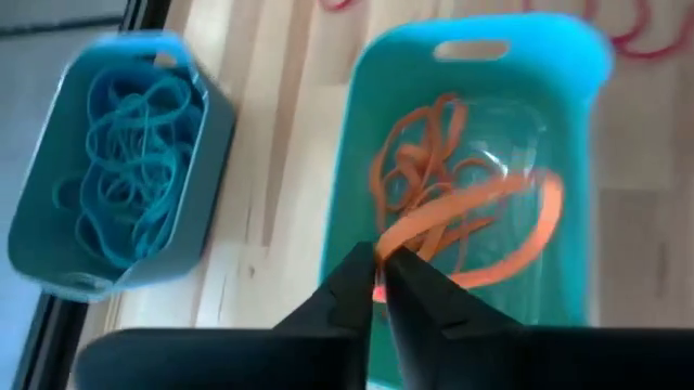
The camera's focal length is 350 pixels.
would 20 centimetres of forward travel leave the gripper short of the teal-green basket located at <354, 163>
Answer: no
How far away along the pointing direction is the grey-blue basket located at <211, 119> from the gripper fingertips?
Answer: 12.3 centimetres
how far sideways is the teal-green basket located at <354, 163> from the tool tip
Answer: left by 0.8 centimetres
Is the gripper's aim off the grey-blue basket located at <211, 119> by no more than 4.6 centimetres?
Answer: no
